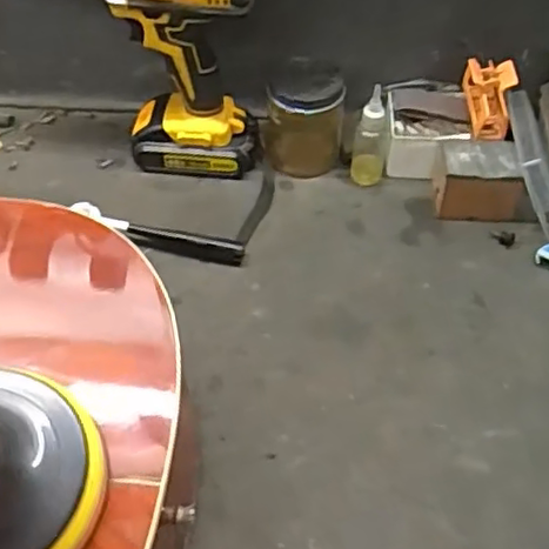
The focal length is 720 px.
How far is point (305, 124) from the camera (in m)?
0.629
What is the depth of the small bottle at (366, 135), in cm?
65.3
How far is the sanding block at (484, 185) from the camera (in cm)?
65.0
